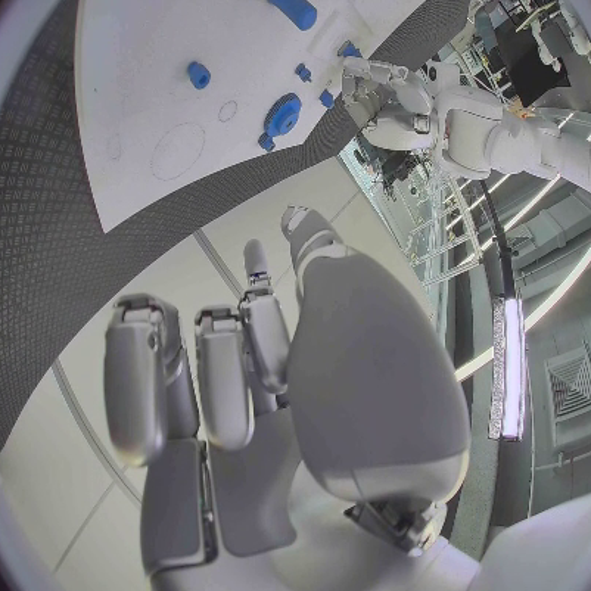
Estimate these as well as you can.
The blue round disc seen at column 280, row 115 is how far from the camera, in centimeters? 22.7 centimeters
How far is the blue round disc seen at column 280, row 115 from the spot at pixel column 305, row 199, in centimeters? 96.5 centimeters
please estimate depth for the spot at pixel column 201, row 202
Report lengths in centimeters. 29.6 centimeters
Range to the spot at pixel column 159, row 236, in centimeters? 26.6 centimeters
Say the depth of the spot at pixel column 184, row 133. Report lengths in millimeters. 156 millimeters
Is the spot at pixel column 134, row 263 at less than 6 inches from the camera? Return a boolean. False
